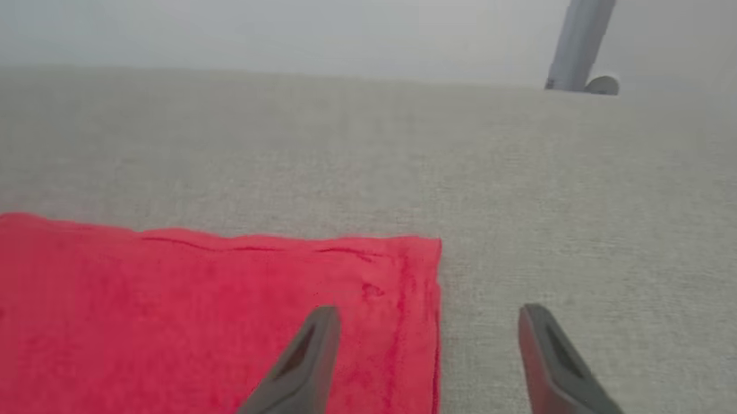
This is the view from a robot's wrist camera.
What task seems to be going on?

Handling or folding a cloth

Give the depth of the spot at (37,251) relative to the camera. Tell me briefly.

About 21.9 cm from the camera.

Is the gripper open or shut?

Open

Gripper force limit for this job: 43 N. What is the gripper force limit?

43 N

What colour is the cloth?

The cloth is red.

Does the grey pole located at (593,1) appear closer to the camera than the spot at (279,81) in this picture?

no

